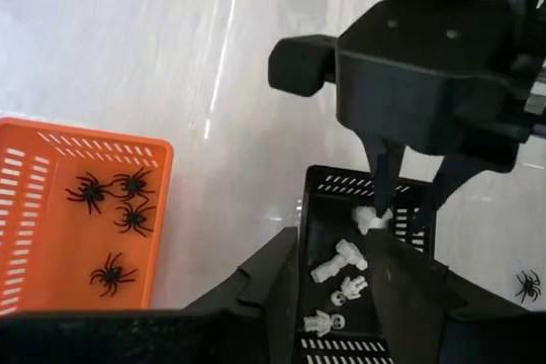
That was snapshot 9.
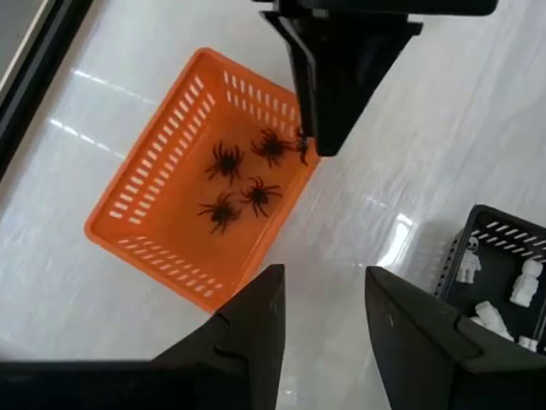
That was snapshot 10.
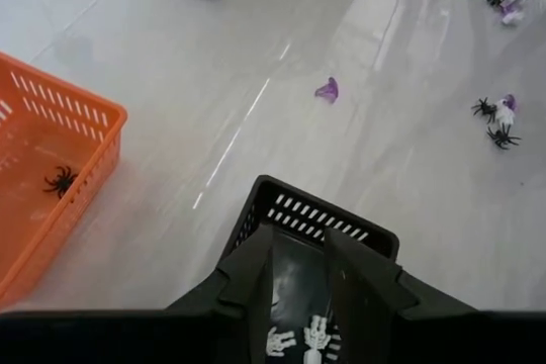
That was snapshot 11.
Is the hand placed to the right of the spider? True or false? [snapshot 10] True.
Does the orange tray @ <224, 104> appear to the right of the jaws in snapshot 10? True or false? False.
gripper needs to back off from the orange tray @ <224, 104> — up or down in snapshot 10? Down.
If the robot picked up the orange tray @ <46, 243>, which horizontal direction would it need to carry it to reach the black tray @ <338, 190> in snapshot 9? Right.
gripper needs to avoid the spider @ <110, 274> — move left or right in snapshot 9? Right.
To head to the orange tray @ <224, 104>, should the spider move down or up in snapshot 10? Up.
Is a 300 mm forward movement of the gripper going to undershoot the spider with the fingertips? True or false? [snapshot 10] False.
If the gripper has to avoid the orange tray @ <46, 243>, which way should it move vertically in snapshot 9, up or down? Up.
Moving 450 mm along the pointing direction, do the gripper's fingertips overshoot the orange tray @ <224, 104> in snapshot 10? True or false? True.
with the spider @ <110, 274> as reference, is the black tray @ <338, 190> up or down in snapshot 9 Up.
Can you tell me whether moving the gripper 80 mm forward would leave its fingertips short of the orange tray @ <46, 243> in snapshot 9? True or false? True.
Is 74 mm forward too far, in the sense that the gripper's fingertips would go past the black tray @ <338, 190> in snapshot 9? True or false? False.
